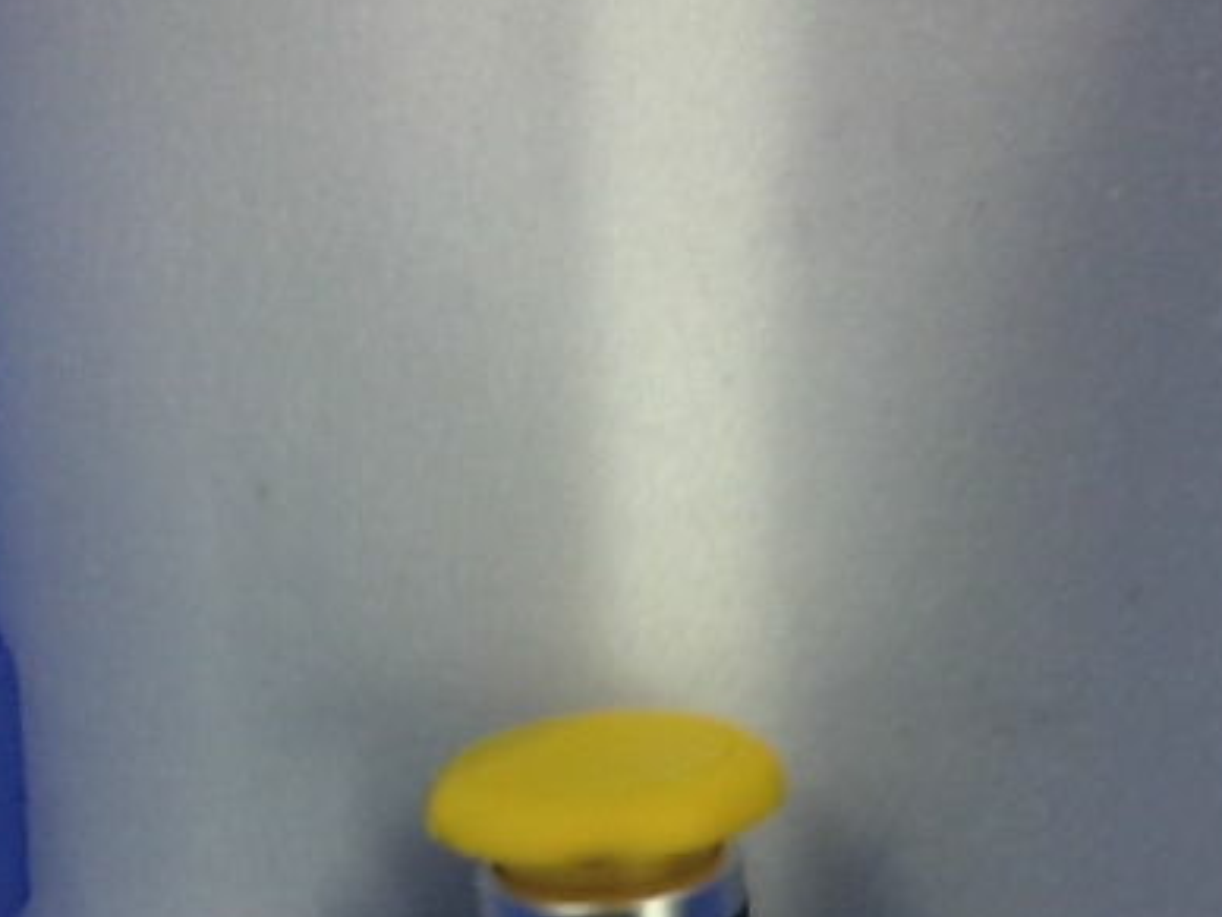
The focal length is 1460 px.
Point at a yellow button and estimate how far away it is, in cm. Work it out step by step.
Pixel: (596, 805)
Edges: (429, 803), (779, 803)
Size in the image = 779 - 429 = 350 px
Physical size ≈ 3.7 cm
Depth = focal length × physical size / size in the image = 1460 × 3.7 / 350 = 15.4 cm
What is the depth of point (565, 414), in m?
0.172
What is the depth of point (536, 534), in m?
0.174
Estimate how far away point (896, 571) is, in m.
0.173
